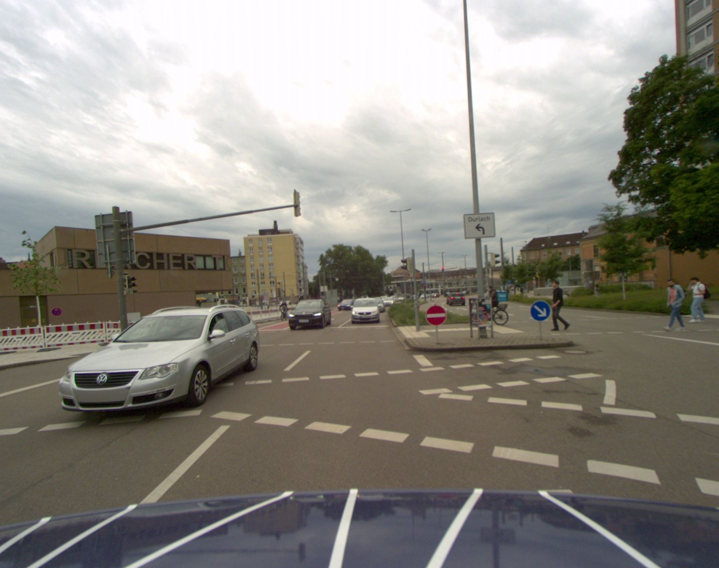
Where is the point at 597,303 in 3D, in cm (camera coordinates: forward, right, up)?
(2594, 1660, -141)

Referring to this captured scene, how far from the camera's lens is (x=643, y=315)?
67.4ft

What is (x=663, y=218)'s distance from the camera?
1072 inches

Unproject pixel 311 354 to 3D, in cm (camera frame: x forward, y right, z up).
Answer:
(1101, -147, -216)

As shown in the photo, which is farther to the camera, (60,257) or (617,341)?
(60,257)

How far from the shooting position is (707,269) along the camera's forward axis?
36.4 m

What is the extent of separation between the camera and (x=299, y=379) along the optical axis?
7.67m

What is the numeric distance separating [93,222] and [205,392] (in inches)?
609

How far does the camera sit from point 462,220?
10830mm

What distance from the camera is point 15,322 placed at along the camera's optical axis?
22.8m

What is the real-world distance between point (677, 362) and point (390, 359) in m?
6.34

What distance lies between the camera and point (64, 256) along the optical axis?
82.0ft

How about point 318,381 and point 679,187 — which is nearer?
point 318,381

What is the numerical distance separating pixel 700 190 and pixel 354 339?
69.4 ft

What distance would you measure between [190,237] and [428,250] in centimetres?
5202

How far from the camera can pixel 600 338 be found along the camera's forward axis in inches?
485

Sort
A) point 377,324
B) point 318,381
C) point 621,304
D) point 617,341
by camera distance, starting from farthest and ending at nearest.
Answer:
1. point 621,304
2. point 377,324
3. point 617,341
4. point 318,381

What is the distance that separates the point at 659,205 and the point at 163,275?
38298 millimetres

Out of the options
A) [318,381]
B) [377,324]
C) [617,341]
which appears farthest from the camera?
[377,324]

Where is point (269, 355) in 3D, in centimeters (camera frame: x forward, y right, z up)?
(1133, -280, -224)

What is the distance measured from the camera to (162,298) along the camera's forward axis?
1159 inches

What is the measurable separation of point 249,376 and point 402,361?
3.80 meters
